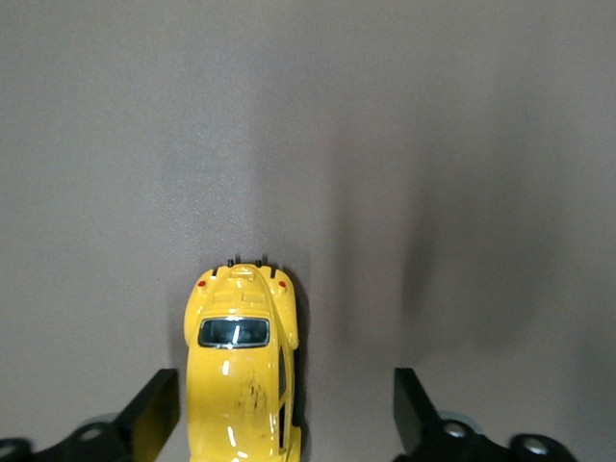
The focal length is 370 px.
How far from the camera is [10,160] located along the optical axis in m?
0.162

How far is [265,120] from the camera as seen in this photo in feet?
0.524

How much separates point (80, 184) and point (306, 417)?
0.484 ft

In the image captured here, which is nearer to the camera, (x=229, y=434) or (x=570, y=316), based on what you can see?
(x=229, y=434)

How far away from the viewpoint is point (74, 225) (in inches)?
6.50

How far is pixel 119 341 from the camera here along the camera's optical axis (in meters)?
0.171

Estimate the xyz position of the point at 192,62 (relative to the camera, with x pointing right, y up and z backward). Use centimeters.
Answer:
(-5.0, 7.3, -15.7)

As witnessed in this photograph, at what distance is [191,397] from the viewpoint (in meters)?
0.134

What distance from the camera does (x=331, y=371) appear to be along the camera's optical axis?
0.172 metres

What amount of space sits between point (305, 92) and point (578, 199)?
129 millimetres

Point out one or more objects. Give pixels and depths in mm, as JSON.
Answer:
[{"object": "car", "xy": [241, 376], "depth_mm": 133}]

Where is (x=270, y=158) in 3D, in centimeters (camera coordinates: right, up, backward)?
(-1.7, 3.3, -16.1)

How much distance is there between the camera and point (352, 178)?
0.532ft

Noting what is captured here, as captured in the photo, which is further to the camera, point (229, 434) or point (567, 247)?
point (567, 247)

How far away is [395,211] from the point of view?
16.4 cm

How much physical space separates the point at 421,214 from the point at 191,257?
10.4 cm

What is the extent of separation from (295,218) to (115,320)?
95 mm
